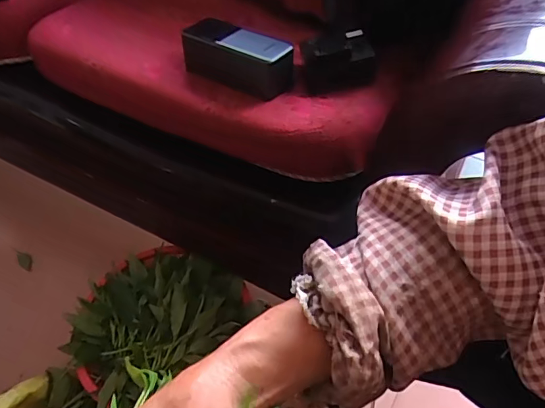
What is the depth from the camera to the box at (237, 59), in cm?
50.3
